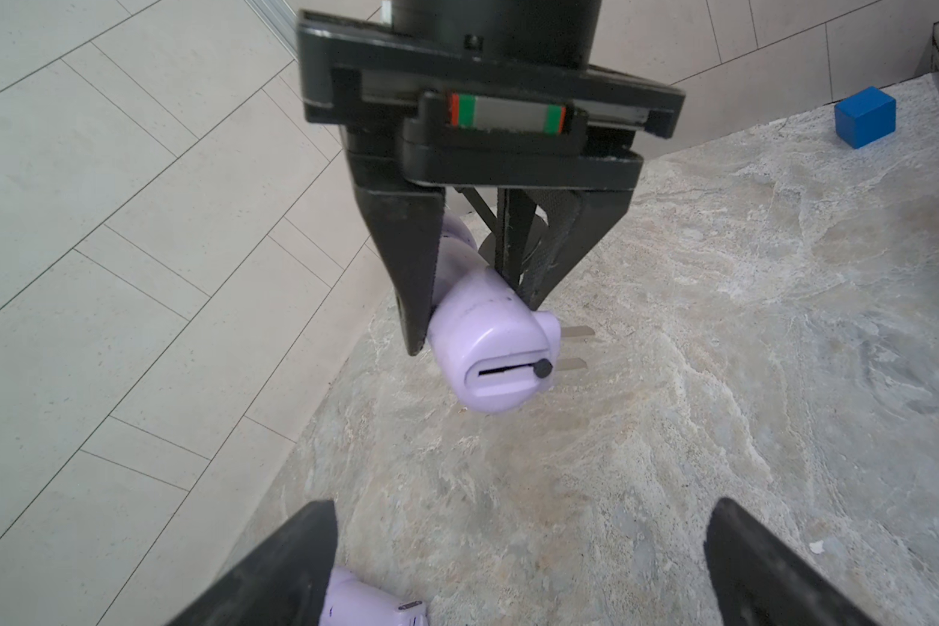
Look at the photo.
Prompt: TCP to the blue block, side/vertical/depth components?
Response: right 28cm / up 5cm / forward 29cm

